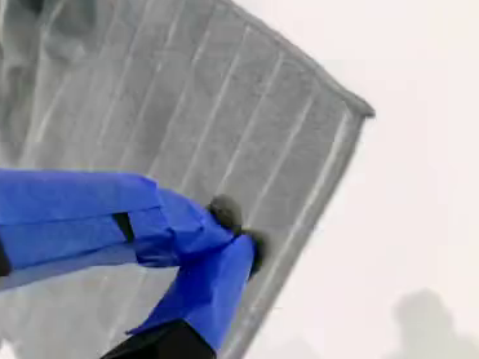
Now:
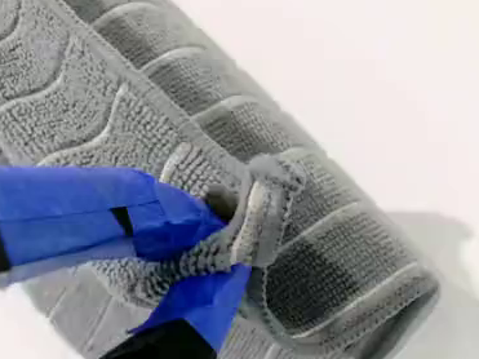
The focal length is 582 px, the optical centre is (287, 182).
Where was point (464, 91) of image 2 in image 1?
out of view
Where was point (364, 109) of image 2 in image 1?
out of view
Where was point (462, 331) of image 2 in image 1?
out of view
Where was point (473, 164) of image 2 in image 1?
out of view
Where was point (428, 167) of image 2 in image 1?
out of view
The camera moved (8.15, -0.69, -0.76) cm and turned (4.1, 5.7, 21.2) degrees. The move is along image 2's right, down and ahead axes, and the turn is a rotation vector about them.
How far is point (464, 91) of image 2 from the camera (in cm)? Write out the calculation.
Match in image 1: out of view, so can't triangulate
Depth by eye ~ 17.2 cm
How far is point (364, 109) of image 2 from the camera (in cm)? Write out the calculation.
Match in image 1: out of view, so can't triangulate
Depth by eye ~ 19.1 cm
